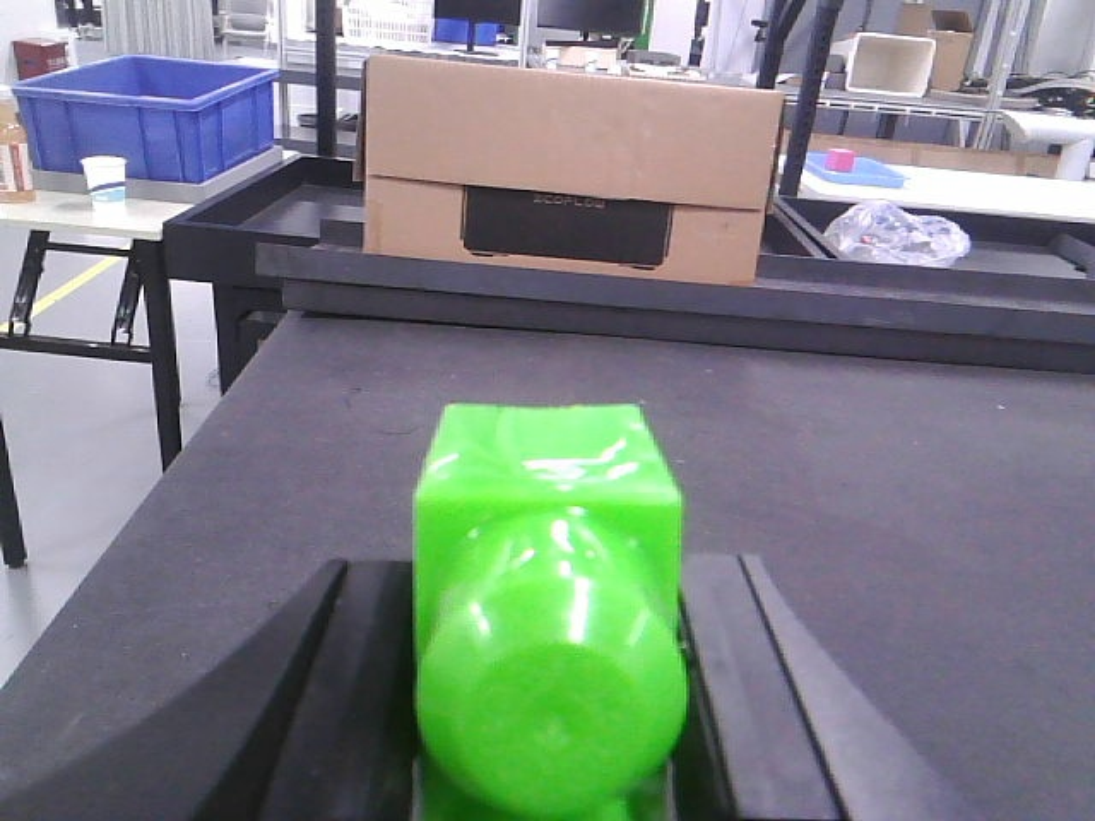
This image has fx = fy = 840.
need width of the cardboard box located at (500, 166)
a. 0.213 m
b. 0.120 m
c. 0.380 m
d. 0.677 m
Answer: a
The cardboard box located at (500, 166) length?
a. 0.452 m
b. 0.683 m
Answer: a
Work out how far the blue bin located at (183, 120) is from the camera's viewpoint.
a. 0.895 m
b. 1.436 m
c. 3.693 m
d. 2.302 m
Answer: b
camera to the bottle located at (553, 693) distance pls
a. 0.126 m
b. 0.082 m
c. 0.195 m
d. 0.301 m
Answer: b
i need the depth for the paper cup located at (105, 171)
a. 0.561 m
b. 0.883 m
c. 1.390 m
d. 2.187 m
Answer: c
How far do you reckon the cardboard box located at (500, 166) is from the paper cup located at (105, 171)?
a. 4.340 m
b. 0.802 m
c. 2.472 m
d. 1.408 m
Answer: b
